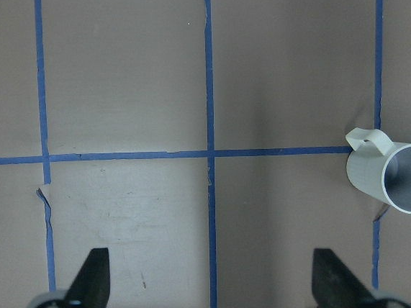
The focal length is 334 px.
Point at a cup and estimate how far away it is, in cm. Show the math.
Pixel: (382, 175)
Opposite edges: (378, 130), (378, 199)
Apparent size = 199 - 130 = 69 px
Physical size ≈ 8.7 cm
Depth = focal length · physical size / apparent size = 334 · 8.7 / 69 = 42.1 cm
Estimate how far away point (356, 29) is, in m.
0.470
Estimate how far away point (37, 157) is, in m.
0.485
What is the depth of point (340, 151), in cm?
48.1
